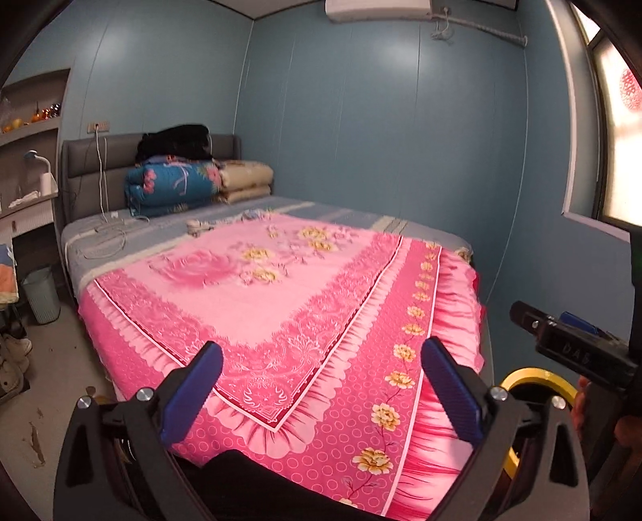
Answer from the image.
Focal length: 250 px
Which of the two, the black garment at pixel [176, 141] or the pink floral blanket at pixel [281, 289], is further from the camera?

black garment

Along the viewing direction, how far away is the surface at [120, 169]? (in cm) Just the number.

133.8

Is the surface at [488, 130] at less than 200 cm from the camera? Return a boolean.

True

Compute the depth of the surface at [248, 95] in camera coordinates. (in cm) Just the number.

216.8

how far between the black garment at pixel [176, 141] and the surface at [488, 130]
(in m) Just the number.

2.170

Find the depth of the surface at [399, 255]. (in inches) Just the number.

38.9

